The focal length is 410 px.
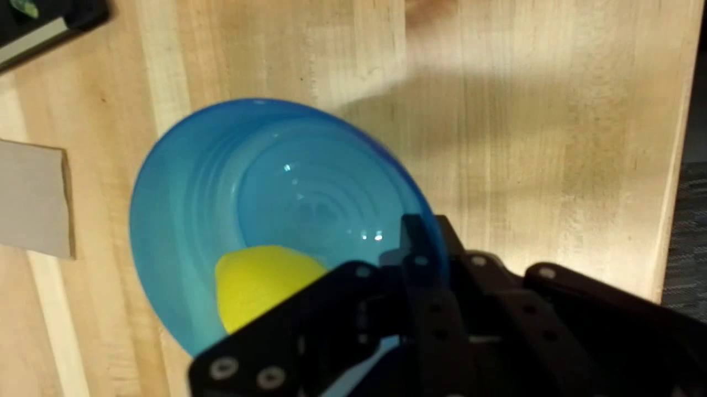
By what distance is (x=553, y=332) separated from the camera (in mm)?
88

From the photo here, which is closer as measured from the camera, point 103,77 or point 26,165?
point 103,77

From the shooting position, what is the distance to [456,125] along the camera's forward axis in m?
0.218

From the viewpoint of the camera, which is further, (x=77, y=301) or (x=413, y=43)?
(x=77, y=301)

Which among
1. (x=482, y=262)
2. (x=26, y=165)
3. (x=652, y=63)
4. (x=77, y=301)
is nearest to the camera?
(x=482, y=262)

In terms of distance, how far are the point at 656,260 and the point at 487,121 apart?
112 mm

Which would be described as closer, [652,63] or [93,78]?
[652,63]

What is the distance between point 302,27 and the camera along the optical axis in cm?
22.4

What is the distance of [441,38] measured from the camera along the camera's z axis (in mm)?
209

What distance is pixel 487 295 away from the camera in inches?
4.14

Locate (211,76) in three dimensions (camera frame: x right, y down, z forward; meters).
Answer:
(-0.085, -0.074, 0.244)

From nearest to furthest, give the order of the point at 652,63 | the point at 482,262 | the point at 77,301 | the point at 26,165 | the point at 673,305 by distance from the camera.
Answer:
the point at 482,262 < the point at 652,63 < the point at 26,165 < the point at 77,301 < the point at 673,305

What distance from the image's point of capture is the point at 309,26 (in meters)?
0.223

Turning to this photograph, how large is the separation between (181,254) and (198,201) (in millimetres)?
29

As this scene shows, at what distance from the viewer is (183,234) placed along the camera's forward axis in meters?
0.203

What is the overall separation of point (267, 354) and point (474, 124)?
0.169 metres

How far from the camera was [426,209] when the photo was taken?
15.6 cm

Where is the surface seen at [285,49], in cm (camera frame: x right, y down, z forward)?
(-3.9, -8.5, 22.9)

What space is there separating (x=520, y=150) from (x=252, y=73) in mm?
156

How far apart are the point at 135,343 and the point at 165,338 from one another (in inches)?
1.16

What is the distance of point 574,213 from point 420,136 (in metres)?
0.090

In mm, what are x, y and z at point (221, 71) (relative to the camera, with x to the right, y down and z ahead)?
(-79, -76, 241)

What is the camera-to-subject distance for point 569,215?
21.3 centimetres
